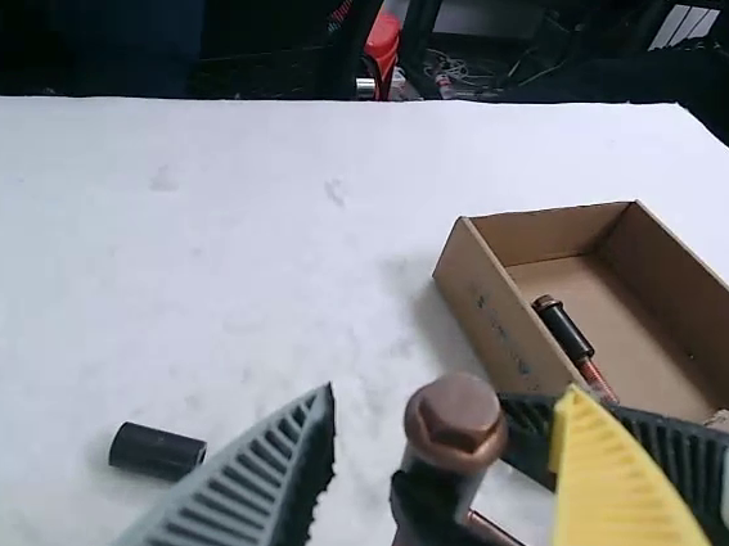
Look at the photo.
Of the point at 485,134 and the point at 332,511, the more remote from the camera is the point at 485,134.
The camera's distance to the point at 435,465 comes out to 11.1 cm.
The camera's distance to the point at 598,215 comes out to 44.4 cm.
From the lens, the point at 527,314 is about 32.7 cm away.
